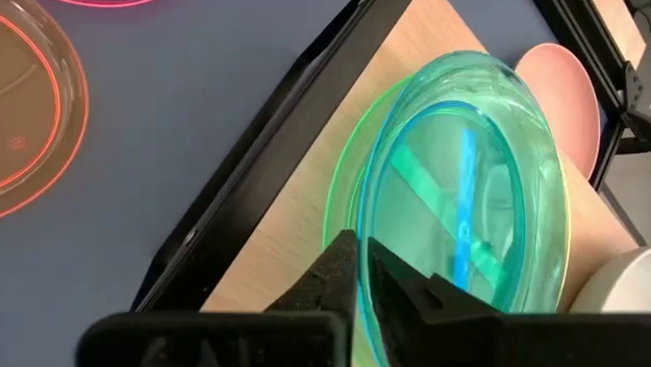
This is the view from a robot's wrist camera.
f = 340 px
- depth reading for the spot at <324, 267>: 7.8 cm
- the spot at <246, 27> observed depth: 26.6 cm
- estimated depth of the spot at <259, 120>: 27.1 cm
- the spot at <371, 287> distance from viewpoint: 9.6 cm
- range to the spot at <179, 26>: 24.4 cm
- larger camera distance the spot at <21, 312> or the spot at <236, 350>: the spot at <21, 312>
